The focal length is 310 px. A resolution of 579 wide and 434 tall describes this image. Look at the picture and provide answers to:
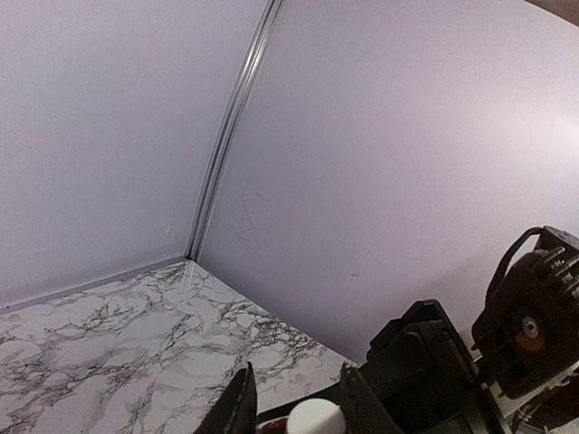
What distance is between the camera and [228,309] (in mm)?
683

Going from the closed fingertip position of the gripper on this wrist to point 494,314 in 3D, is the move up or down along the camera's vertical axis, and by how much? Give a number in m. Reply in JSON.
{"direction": "up", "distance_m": 0.022}

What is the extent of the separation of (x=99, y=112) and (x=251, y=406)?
22.73 inches

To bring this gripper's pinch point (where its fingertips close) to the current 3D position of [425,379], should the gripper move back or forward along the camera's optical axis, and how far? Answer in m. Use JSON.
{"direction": "forward", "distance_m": 0.019}

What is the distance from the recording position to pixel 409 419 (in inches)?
4.08

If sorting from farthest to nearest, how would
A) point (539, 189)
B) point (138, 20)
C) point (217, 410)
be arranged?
point (539, 189)
point (138, 20)
point (217, 410)

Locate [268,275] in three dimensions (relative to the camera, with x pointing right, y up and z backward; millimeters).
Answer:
(-70, -136, -787)

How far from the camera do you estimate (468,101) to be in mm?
533

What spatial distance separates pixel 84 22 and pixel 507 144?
0.818 meters

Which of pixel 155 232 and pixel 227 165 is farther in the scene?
pixel 227 165

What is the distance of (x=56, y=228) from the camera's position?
467 millimetres

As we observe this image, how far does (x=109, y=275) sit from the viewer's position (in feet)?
2.017

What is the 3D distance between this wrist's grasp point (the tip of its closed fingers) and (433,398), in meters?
0.064

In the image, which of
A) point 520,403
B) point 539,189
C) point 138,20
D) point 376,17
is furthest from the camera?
point 376,17

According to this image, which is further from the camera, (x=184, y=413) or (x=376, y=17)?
(x=376, y=17)

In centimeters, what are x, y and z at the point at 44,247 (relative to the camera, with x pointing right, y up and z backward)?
(-48.3, -4.7, -45.2)

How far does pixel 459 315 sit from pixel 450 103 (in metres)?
0.456

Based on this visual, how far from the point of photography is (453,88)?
542 mm

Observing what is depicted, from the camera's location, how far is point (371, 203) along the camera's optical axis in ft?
2.142

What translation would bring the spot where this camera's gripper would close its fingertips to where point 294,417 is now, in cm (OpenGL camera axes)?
(-0.1, 0.2, 2.4)

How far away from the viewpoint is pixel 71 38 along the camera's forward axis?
34.4 cm

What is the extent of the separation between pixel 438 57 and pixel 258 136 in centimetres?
47.5

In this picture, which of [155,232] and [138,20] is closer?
[138,20]

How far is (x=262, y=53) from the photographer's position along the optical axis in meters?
0.725

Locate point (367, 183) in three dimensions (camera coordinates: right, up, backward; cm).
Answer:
(15.8, 8.5, -65.1)

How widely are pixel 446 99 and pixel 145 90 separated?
0.621m

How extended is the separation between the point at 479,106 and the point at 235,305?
27.93 inches
